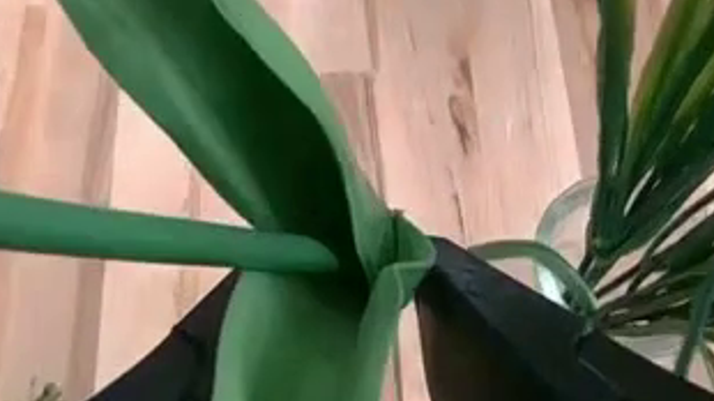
- Find which of the point at (84, 171) and the point at (436, 353) lies farther from the camera.
- The point at (84, 171)
- What is the depth value of the point at (627, 194)?
- 184 millimetres
- What is the distance between the camera and the point at (648, 38)?
- 373 millimetres
